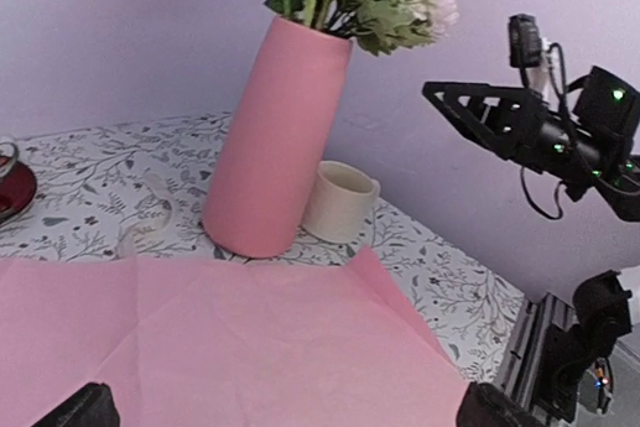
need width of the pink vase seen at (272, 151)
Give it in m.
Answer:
About 0.104 metres
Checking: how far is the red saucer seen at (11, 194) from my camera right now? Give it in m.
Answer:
About 0.435 metres
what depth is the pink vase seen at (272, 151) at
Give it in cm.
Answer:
About 43.6 centimetres
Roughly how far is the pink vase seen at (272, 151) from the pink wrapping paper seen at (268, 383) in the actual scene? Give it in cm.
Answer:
About 22.9 centimetres
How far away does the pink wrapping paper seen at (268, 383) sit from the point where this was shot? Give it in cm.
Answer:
About 35.5 centimetres
